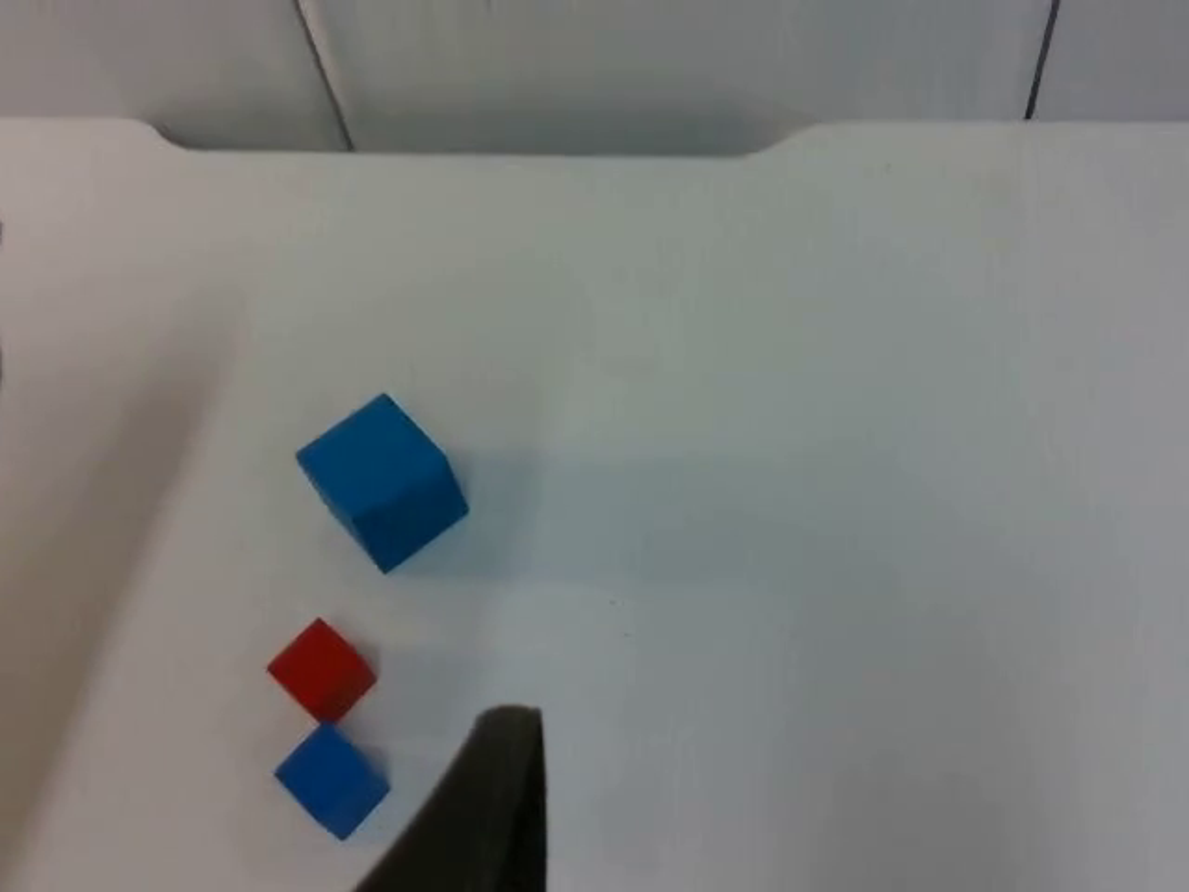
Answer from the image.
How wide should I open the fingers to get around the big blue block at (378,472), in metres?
0.050 metres
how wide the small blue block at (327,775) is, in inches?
I'd say 1.5 inches.
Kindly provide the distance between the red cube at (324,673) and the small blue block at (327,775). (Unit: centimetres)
Approximately 4.5 centimetres.
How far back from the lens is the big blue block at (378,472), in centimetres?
Its depth is about 48.7 centimetres.
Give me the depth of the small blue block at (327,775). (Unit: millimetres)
The camera is 440 millimetres from the small blue block at (327,775).
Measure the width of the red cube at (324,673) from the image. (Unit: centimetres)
3.7 centimetres or so.
